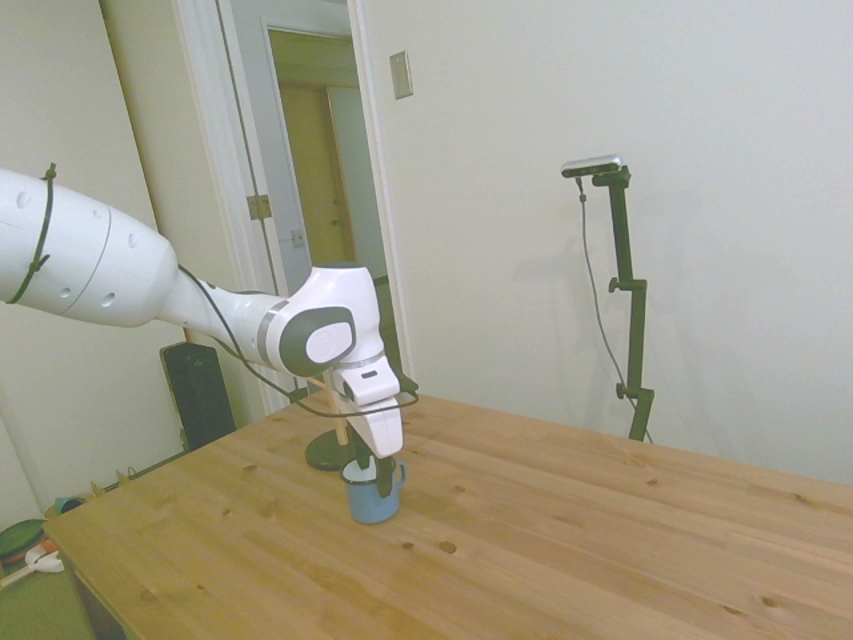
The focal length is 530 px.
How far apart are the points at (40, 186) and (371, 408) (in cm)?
42.1
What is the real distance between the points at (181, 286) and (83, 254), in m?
0.18
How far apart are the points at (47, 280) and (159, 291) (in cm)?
8.8
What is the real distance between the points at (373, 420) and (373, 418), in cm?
0.3
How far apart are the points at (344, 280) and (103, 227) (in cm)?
28.5
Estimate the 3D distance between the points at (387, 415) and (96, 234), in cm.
39.0
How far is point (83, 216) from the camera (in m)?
0.44
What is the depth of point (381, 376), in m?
0.71
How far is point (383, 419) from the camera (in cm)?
68.8
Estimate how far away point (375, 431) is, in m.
0.69
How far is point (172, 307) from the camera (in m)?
0.61
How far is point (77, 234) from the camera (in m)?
0.43
